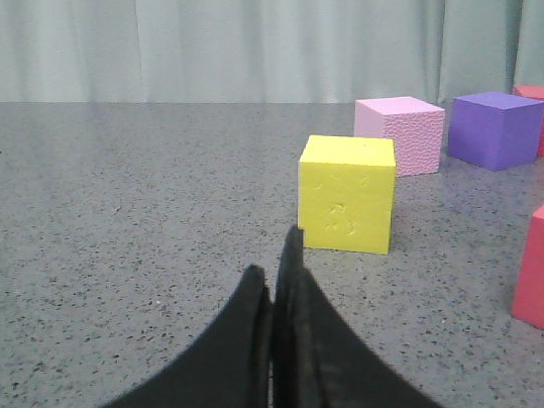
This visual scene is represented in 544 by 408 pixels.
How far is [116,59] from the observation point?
0.746m

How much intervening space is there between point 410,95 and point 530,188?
0.355 m

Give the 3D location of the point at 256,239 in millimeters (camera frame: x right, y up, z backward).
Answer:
(-11, -25, -349)

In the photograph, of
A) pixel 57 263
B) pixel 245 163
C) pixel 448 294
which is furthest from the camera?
pixel 245 163

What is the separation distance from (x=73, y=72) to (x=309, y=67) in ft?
1.175

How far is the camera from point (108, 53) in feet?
2.438

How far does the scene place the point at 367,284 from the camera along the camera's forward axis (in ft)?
0.966

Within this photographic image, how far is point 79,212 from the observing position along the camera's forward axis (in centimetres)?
39.7

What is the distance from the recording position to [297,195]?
0.421 meters

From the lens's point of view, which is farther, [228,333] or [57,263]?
[57,263]

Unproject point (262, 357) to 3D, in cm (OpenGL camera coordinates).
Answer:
(-0.2, -2.8, -9.4)

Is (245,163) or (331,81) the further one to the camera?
(331,81)

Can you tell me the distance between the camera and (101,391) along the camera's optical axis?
0.222m

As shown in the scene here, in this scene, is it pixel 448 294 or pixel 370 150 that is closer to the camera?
pixel 448 294

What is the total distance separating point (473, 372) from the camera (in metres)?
0.227

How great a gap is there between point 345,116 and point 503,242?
0.369m

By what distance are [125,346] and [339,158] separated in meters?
0.167

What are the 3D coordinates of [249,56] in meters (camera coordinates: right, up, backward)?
(-0.033, 0.221, -0.737)

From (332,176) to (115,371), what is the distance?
166mm

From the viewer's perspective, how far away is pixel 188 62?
74.3 centimetres

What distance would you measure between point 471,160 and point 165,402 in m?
0.477

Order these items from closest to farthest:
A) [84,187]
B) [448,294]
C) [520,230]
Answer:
[448,294] → [520,230] → [84,187]

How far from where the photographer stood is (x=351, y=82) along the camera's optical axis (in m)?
0.745
